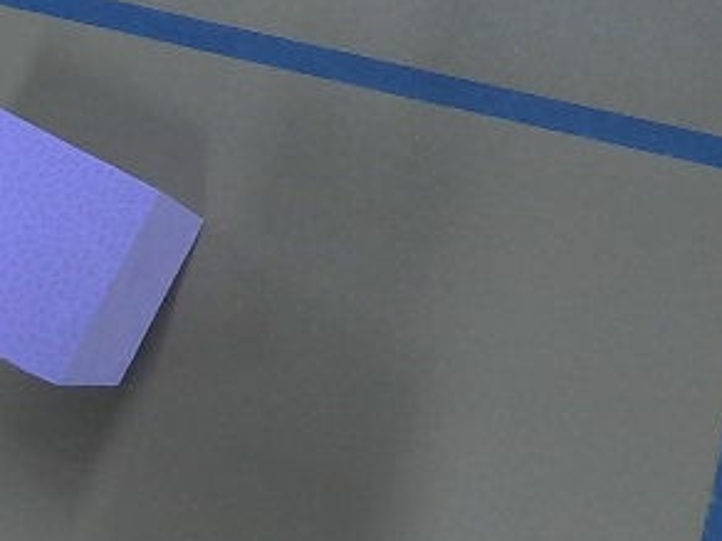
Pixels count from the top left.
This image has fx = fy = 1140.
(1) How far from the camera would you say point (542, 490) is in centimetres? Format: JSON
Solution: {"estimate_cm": 36.3}
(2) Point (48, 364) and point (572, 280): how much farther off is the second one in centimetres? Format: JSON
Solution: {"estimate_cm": 5.3}
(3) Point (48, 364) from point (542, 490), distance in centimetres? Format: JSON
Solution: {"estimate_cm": 15.8}
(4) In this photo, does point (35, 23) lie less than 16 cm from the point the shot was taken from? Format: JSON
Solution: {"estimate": false}
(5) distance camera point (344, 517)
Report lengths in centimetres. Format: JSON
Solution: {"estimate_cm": 36.6}
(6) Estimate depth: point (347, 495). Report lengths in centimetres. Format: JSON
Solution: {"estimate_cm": 36.7}
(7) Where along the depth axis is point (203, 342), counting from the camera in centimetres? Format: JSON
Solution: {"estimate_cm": 37.3}
